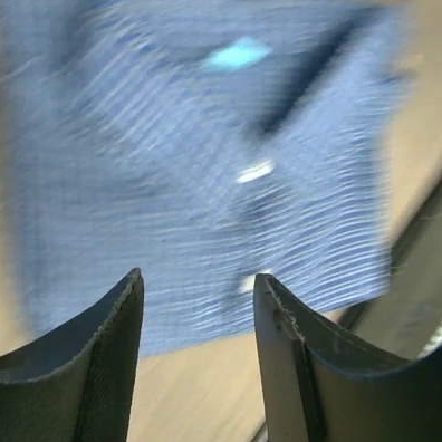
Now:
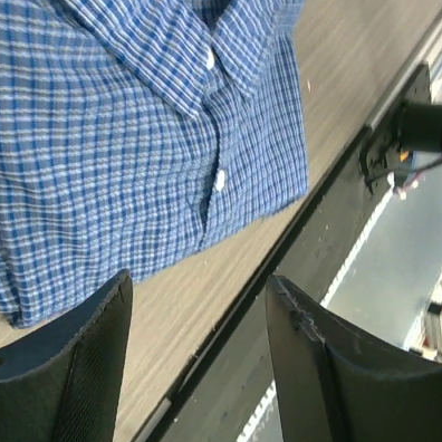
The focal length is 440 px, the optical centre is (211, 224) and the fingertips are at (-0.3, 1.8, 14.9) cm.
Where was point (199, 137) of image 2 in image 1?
[241, 242]
